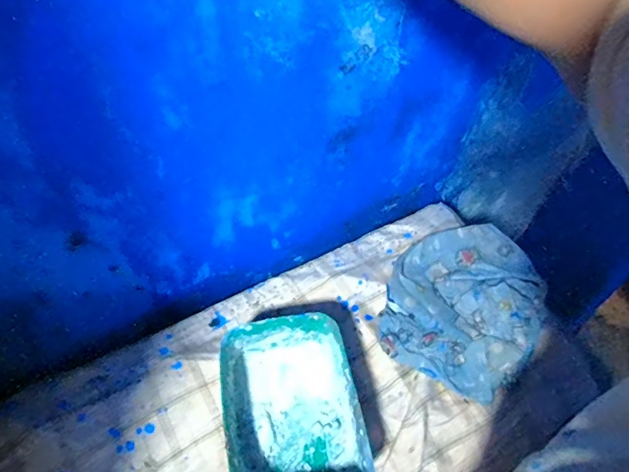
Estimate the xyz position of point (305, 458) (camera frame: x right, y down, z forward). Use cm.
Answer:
(-1.0, 25.4, 53.2)

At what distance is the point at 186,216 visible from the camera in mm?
601

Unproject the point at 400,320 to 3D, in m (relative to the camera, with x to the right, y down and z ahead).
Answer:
(0.108, 0.107, 0.593)

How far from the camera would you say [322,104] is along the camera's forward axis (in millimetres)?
597

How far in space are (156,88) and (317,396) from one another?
395 mm

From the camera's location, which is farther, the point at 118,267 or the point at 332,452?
the point at 118,267

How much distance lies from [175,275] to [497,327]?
437mm

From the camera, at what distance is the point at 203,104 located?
50.0 centimetres

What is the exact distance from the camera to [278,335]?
57.4 centimetres

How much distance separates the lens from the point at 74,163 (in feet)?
1.524

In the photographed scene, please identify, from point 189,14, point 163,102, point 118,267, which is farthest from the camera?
point 118,267

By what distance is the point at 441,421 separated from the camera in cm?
55.4

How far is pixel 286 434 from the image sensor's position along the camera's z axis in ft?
1.792

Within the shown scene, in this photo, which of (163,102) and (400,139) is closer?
(163,102)

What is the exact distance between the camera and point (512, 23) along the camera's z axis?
0.267 meters

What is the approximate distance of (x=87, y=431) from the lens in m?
0.539

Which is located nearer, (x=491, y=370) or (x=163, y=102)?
(x=163, y=102)

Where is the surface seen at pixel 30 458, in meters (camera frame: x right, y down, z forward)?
(-0.325, 0.254, 0.526)

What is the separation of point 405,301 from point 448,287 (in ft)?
0.219

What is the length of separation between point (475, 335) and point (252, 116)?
1.253ft

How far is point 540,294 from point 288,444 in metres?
0.389

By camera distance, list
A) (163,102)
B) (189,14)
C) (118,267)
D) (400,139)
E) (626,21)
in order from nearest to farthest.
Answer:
(626,21) < (189,14) < (163,102) < (118,267) < (400,139)

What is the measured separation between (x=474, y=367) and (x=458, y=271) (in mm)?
137
